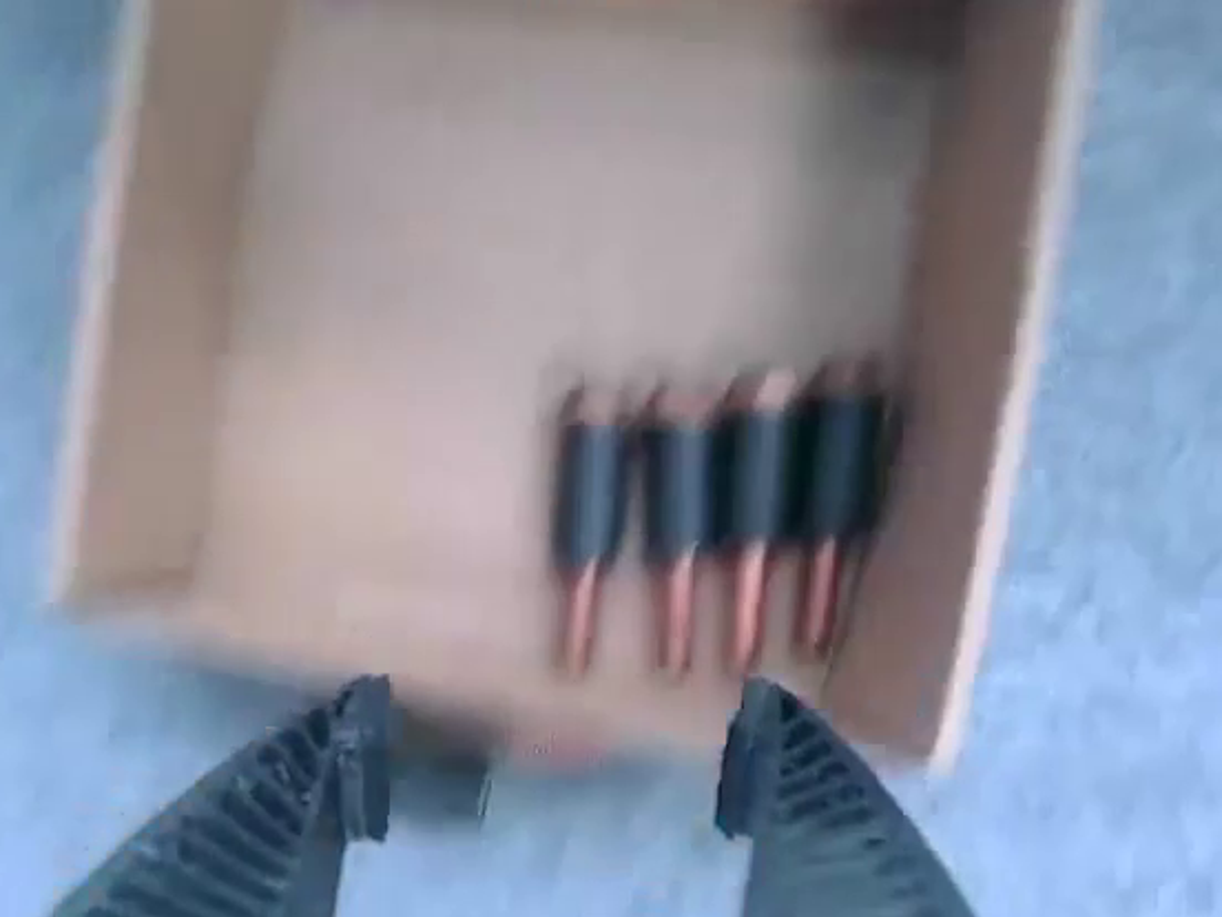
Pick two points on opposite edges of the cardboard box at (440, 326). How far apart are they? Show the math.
True size ≈ 18.5 cm
Edge pixels: (85, 288), (1029, 391)
Apparent size = √((1029 - 85)² + (391 - 288)²) = 950 px
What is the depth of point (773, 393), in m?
0.24
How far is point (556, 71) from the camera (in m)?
0.25
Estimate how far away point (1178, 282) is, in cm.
23.5
